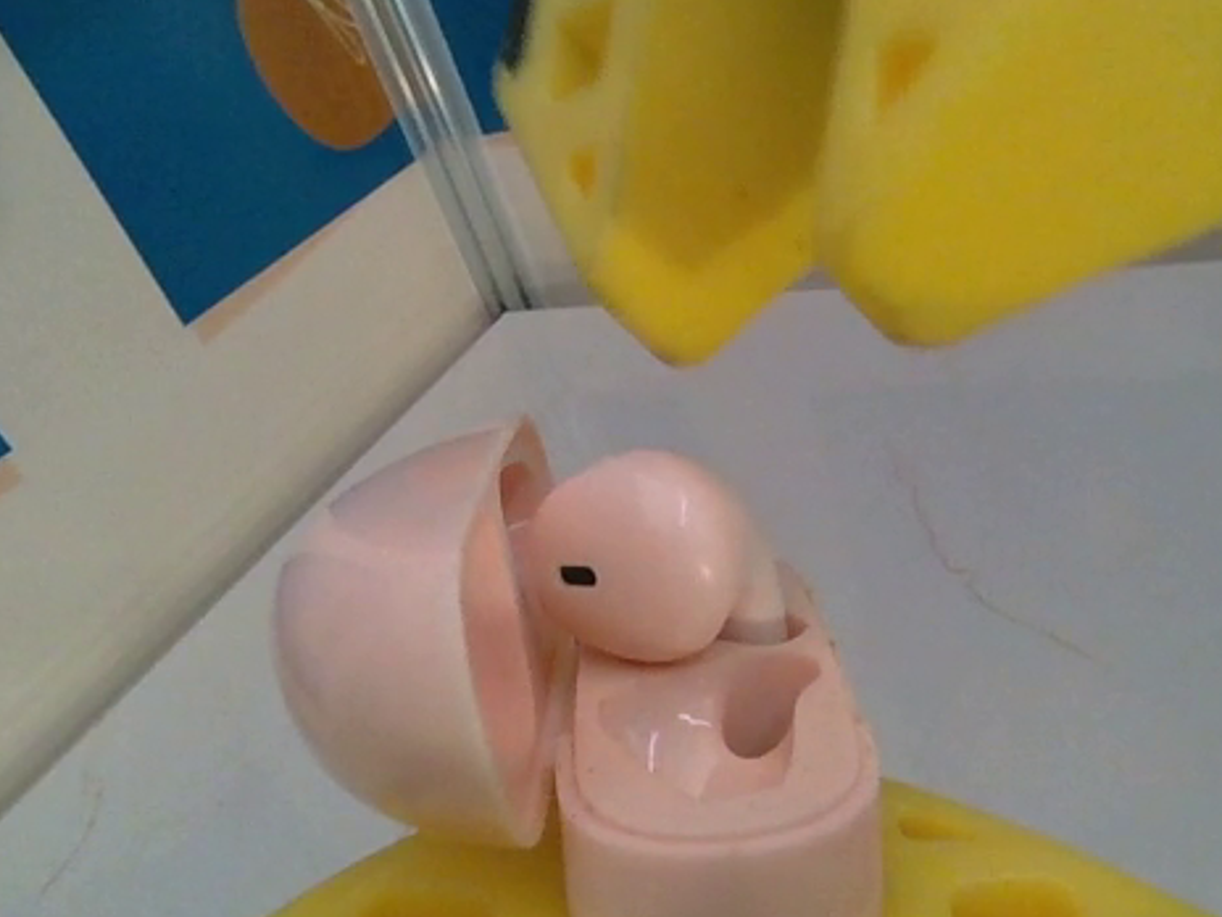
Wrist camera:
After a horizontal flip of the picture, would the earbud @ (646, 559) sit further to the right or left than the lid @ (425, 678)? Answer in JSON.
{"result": "left"}
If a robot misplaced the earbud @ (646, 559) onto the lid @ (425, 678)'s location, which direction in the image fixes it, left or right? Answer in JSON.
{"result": "right"}
